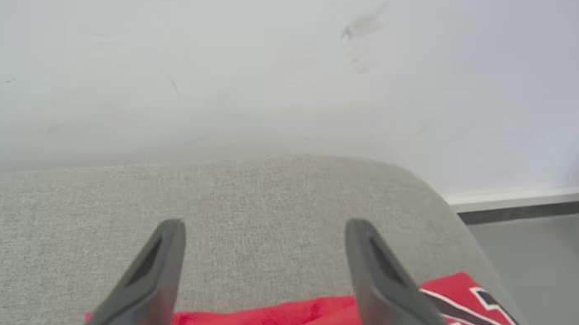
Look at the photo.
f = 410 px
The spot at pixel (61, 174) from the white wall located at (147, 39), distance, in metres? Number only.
0.186
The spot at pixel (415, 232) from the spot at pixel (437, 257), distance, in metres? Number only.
0.023
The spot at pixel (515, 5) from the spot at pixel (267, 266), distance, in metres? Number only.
0.442
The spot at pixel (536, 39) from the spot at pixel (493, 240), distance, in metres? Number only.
0.362
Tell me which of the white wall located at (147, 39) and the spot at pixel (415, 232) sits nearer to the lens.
spot at pixel (415, 232)
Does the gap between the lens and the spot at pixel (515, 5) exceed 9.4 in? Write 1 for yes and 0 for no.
1
